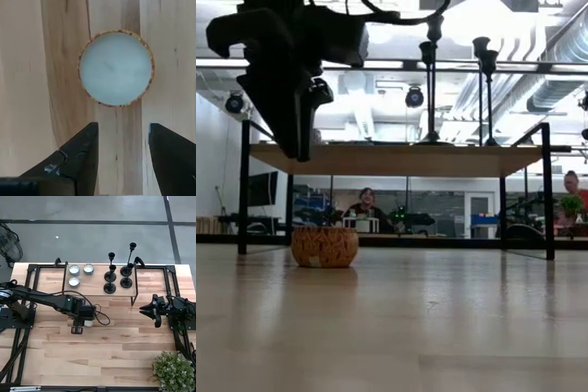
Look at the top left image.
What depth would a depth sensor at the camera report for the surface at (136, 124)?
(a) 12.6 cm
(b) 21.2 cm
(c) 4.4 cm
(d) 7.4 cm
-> b
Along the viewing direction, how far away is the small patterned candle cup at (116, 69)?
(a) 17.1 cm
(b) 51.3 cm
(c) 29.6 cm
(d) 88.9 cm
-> a
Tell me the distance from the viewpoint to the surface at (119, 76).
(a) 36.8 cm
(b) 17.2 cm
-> b
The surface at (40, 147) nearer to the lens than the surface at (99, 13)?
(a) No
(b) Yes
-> a
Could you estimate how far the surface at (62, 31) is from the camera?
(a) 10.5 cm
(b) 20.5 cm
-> b
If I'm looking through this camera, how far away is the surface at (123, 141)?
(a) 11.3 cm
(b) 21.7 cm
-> b
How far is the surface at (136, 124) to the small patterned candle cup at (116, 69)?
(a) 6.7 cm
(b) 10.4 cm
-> a
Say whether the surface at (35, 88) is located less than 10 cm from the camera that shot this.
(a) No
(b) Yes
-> a
